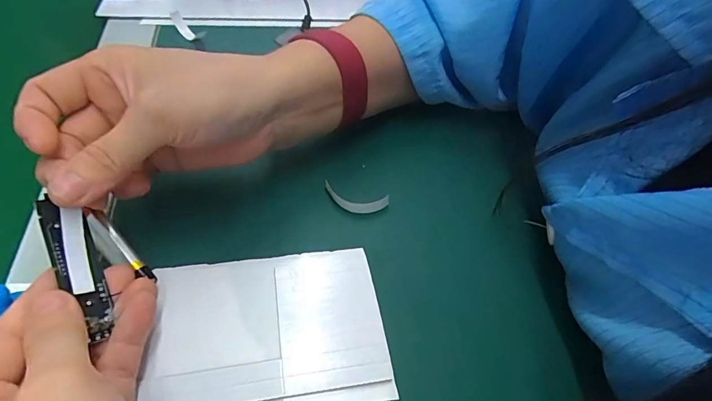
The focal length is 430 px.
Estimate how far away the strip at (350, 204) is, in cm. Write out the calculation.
Opposite edges: (325, 188), (389, 203)
Real size ≈ 3.9 cm
Size in pixels = sqrt((389 - 325)^2 + (203 - 188)^2) = 66 px
Depth = focal length * real size / size in pixels = 430 * 3.9 / 66 = 25.4 cm
